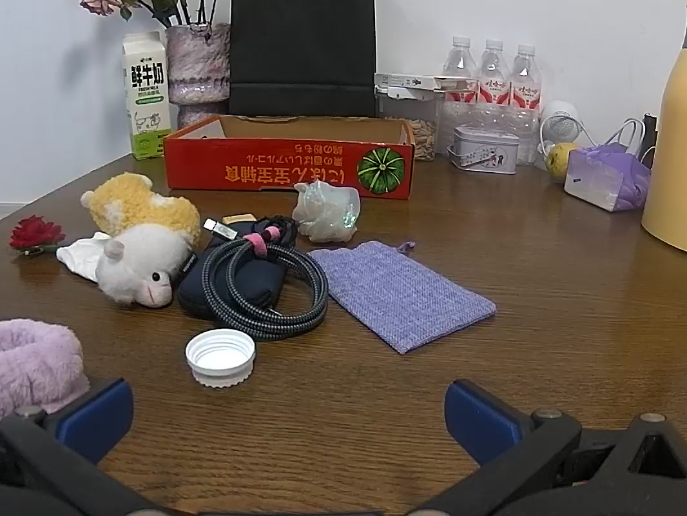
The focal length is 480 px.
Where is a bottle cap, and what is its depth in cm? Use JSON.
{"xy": [220, 357], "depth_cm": 27.5}
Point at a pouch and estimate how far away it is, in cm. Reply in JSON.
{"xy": [403, 295], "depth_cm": 36.1}
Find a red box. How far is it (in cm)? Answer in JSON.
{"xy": [290, 159], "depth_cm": 59.4}
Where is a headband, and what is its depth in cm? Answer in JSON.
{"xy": [13, 362], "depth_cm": 20.6}
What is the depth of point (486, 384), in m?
0.27
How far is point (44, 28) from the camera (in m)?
0.93
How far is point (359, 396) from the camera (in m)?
0.27
